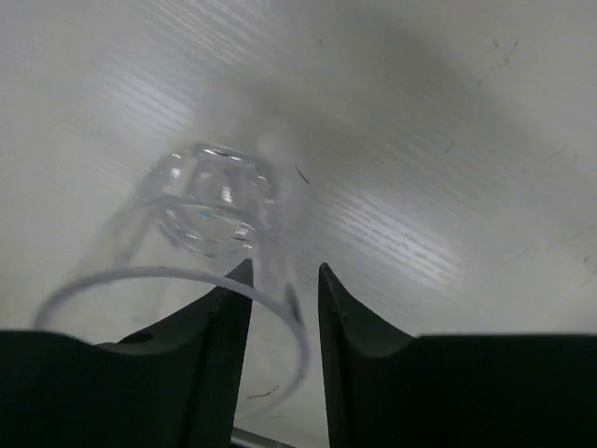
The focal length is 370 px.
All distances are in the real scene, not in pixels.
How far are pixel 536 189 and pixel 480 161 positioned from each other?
0.034 metres

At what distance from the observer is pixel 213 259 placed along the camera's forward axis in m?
0.211

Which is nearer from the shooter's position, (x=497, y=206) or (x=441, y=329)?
(x=497, y=206)

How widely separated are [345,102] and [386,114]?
1.9cm

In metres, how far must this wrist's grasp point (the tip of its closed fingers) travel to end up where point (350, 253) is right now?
0.064

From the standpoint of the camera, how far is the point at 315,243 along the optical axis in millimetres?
200

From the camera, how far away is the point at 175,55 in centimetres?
14.7

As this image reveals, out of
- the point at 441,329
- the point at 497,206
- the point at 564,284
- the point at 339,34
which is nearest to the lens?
the point at 339,34

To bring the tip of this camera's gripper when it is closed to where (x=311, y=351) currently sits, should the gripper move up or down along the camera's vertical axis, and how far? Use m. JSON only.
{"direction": "down", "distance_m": 0.070}

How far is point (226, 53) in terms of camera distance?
14.6 centimetres

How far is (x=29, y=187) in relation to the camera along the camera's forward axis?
0.187 metres

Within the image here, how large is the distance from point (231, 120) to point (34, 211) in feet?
0.409

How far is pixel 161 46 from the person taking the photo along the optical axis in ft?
0.476

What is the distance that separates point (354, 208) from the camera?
7.32 inches

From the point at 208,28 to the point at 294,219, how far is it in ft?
0.311

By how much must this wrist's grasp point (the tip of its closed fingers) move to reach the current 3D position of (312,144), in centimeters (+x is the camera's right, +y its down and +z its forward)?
(1.2, -5.4, 1.7)

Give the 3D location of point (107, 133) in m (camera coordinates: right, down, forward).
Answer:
(-0.088, -0.043, 0.167)

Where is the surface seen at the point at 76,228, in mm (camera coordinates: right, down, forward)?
(-123, 0, 201)

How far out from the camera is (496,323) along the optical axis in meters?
0.232

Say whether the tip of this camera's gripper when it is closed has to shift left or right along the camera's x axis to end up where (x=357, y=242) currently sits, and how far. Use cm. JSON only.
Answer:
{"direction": "right", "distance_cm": 3.8}

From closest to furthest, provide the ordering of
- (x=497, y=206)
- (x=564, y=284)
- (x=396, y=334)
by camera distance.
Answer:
(x=396, y=334) → (x=497, y=206) → (x=564, y=284)

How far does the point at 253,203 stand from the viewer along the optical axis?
18.7cm

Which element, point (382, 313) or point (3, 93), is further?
point (382, 313)

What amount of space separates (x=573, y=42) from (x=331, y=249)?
13.5 cm

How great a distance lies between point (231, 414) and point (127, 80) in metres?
0.137

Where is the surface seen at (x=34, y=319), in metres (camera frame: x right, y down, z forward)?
(-0.182, 0.063, 0.249)

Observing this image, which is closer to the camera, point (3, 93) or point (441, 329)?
point (3, 93)
